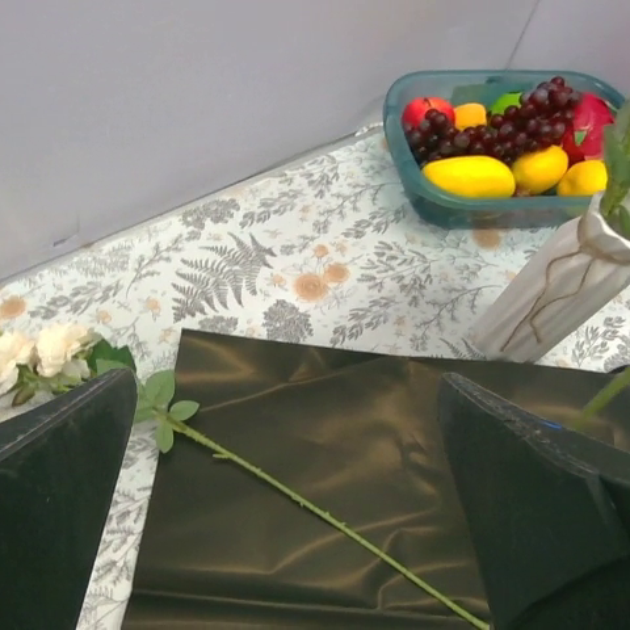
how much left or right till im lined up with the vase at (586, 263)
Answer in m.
right 0.257
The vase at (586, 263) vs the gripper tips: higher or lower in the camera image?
higher
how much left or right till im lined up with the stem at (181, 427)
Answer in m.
left 0.108
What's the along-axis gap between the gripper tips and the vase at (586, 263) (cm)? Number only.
24.0
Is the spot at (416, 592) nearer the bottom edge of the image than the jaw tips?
yes
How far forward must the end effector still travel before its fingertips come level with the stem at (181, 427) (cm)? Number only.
16.8
